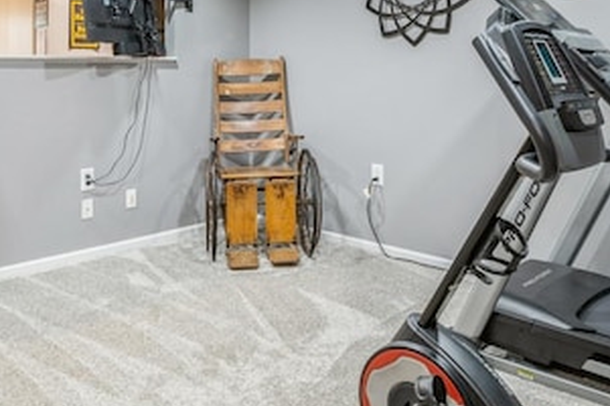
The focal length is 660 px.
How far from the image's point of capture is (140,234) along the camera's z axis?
4.40m

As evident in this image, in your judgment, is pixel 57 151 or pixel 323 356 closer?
pixel 323 356

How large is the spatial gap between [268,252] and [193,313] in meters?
0.92

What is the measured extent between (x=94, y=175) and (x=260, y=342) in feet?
5.67

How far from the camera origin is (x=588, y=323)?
8.29 feet

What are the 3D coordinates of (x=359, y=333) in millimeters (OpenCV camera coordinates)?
(240, 584, 3105)

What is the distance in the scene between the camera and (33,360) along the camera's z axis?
2.73 meters

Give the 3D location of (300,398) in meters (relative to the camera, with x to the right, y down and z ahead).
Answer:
(-0.02, 0.71, 2.50)

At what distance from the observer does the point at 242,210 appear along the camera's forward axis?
4.03 metres

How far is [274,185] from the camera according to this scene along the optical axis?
13.4 ft

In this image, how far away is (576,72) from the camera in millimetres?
1745

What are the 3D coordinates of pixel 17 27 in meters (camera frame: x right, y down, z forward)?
(-2.89, -1.76, 6.34)

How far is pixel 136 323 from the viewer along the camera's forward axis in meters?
3.14

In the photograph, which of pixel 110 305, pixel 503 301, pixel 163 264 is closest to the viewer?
pixel 503 301

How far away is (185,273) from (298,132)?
1.40 meters

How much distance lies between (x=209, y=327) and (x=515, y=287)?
1.35 metres

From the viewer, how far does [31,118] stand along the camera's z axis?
3685mm

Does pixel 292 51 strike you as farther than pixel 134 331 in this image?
Yes

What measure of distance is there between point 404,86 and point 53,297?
2.37 m

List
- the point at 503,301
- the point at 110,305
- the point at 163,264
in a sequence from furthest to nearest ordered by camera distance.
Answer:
the point at 163,264, the point at 110,305, the point at 503,301

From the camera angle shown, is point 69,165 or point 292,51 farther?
point 292,51

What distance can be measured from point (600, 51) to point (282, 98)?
2356mm

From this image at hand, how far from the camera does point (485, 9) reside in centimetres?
369
